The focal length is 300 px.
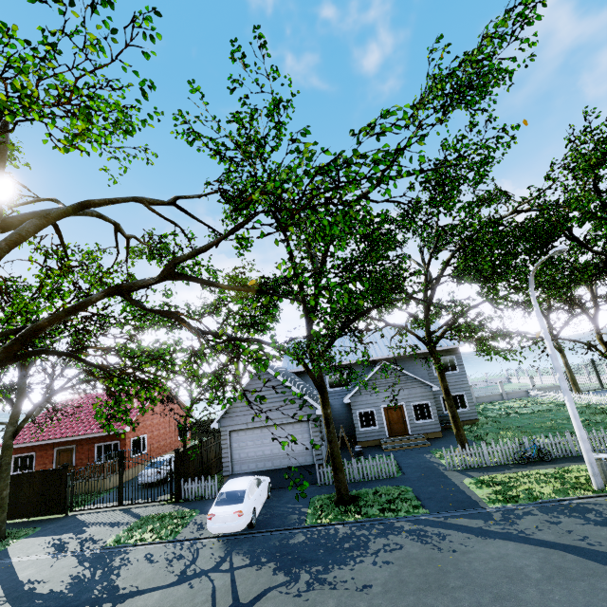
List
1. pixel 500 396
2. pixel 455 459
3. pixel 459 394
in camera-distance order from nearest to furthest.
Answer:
pixel 455 459 → pixel 459 394 → pixel 500 396

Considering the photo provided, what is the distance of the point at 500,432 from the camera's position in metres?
20.7

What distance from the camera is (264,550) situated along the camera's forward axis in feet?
33.9

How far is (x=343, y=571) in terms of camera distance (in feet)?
28.2

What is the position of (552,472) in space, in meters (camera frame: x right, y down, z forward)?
(10.70, 7.28, 13.05)

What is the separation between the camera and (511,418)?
2430 centimetres

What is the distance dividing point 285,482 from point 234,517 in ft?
17.5

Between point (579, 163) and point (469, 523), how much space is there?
1595 centimetres

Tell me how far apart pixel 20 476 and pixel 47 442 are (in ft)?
20.3

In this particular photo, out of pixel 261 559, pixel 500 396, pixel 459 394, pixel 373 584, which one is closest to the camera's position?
pixel 373 584

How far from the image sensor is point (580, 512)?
9828 millimetres

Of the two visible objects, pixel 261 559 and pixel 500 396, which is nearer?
pixel 261 559

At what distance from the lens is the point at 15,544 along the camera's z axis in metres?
13.9

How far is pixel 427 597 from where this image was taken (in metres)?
7.15

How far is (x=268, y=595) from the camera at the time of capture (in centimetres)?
805

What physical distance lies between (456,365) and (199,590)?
76.0 ft

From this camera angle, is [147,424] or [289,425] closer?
[289,425]

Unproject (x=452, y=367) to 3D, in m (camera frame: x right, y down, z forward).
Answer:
(12.50, 5.36, 25.41)

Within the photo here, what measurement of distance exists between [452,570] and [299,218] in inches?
384

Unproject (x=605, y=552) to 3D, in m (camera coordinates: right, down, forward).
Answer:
(7.76, 6.40, 7.80)

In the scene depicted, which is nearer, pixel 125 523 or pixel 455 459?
pixel 125 523

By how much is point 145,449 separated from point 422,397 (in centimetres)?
2248

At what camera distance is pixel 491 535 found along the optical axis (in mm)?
9289
